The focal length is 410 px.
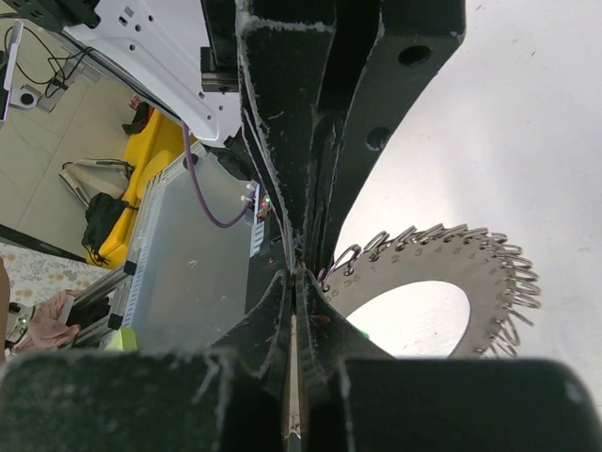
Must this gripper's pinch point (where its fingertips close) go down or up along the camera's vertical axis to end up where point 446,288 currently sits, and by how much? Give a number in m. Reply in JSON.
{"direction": "down", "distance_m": 0.037}

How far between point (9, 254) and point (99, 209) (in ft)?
1.719

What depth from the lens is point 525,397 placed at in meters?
0.031

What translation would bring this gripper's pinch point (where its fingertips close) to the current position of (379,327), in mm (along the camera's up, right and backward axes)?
(-78, 78, -241)

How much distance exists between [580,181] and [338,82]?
1.005 feet

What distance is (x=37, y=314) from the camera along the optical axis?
919 mm

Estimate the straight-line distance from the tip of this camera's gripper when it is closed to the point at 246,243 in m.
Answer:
0.475

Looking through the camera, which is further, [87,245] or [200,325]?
[87,245]

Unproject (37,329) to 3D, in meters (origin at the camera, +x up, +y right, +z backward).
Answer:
(-0.232, -0.595, -0.902)

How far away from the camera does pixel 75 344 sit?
86.4 centimetres

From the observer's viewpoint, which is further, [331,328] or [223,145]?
[223,145]

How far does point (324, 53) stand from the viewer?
0.091 metres

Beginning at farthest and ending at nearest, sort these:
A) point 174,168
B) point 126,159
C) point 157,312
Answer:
1. point 126,159
2. point 174,168
3. point 157,312

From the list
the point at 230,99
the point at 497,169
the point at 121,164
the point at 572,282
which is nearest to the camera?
the point at 572,282

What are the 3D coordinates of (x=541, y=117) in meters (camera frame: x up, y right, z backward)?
(0.101, 0.223, -0.377)

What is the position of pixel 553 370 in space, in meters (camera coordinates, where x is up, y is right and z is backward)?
(-0.012, 0.020, -0.033)

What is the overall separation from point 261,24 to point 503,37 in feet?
1.552

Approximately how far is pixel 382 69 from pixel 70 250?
2.823m

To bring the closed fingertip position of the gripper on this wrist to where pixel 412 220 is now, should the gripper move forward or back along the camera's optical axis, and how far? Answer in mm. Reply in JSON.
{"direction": "forward", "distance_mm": 273}

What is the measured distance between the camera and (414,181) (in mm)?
447

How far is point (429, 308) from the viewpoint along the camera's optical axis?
36.4 cm

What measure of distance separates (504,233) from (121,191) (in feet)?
8.678

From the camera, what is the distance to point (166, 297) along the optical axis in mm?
714

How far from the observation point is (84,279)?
7.845ft

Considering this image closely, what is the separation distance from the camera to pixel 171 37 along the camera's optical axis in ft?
1.445

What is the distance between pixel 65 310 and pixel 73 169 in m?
1.989

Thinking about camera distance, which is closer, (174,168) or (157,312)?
(157,312)
